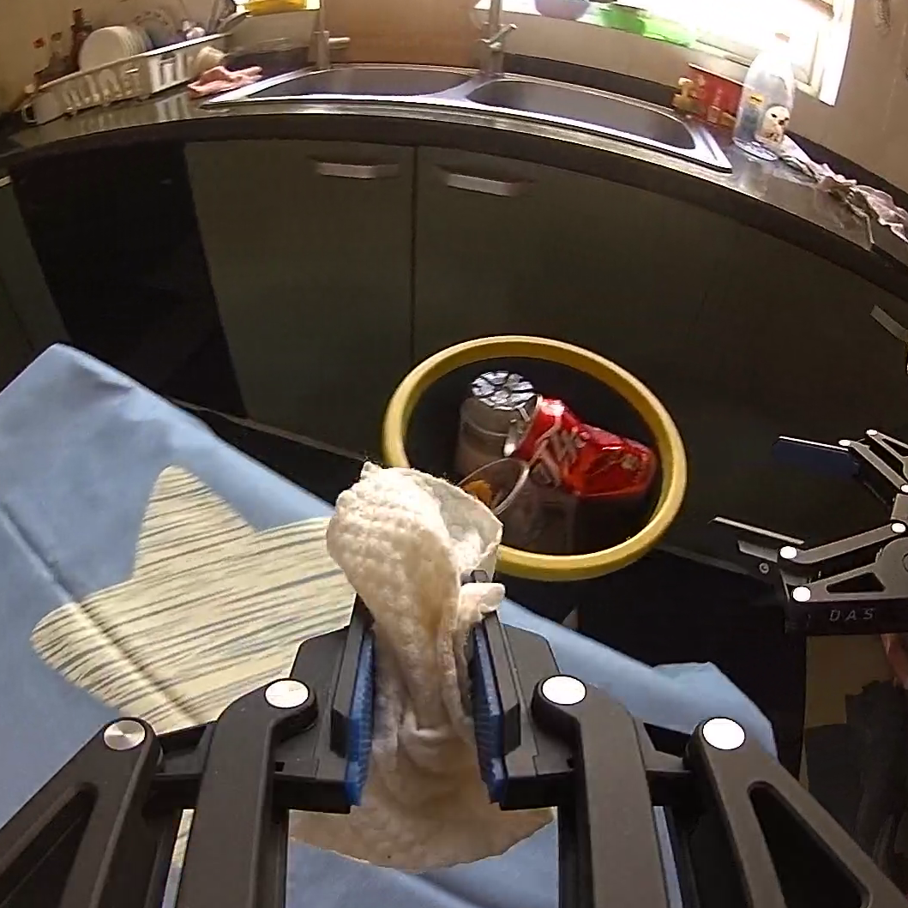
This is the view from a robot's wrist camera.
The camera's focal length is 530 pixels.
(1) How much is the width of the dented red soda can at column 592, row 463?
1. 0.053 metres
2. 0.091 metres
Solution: 1. 0.053 metres
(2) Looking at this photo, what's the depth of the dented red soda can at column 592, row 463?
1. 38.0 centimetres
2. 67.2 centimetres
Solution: 1. 38.0 centimetres
